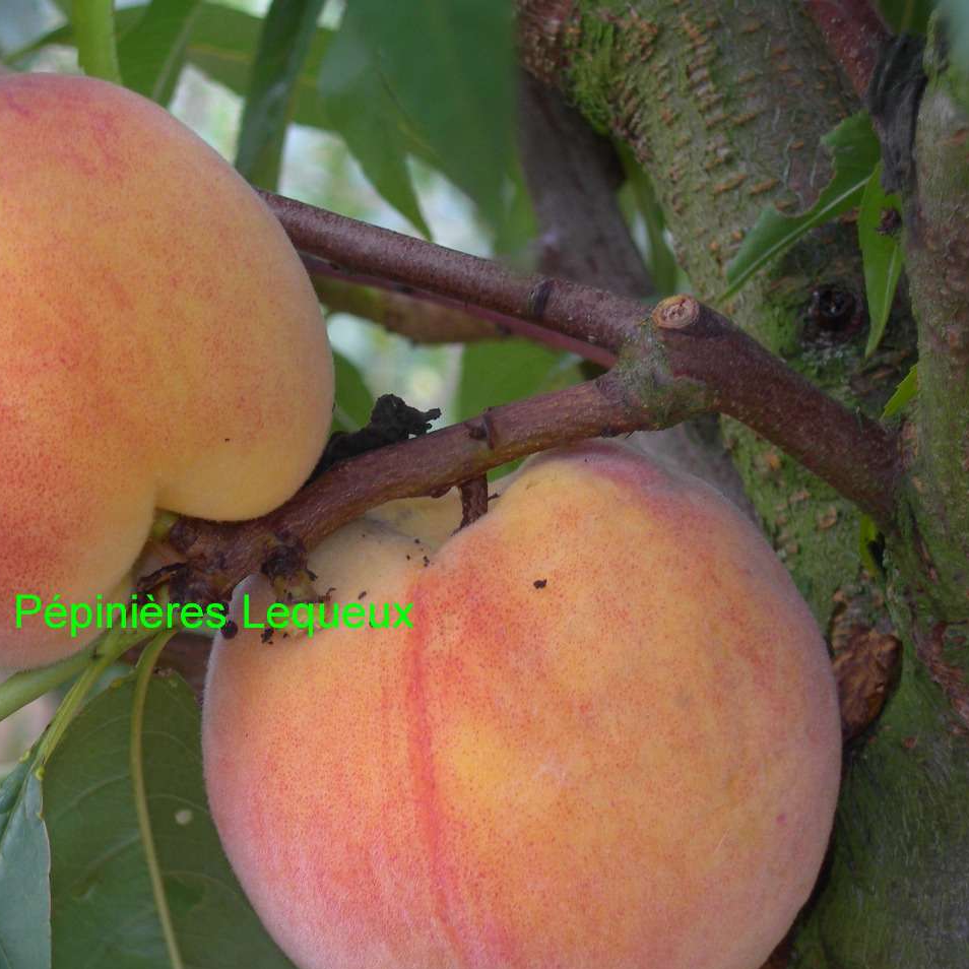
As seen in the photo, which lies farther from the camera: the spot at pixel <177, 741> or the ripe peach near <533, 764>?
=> the spot at pixel <177, 741>
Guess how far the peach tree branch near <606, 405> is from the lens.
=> 0.246 m
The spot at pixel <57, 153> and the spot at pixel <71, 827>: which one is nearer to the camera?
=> the spot at pixel <57, 153>
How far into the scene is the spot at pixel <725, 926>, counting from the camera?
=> 0.237 m
